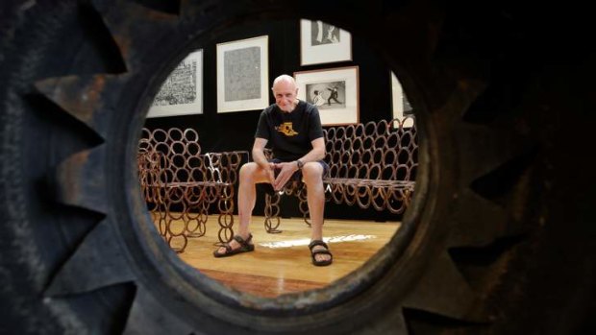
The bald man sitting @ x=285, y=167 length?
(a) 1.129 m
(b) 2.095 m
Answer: (a) 1.129 m
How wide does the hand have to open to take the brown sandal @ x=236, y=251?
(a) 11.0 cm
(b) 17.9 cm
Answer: (a) 11.0 cm
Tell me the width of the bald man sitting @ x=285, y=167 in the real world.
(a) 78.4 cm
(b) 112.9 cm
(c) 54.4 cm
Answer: (c) 54.4 cm
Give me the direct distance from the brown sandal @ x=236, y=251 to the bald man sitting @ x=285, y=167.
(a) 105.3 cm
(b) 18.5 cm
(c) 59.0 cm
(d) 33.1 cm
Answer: (c) 59.0 cm
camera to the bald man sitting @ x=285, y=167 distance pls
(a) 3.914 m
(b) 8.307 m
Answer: (a) 3.914 m
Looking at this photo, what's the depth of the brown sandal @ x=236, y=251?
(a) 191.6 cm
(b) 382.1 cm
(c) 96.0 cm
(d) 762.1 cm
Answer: (b) 382.1 cm
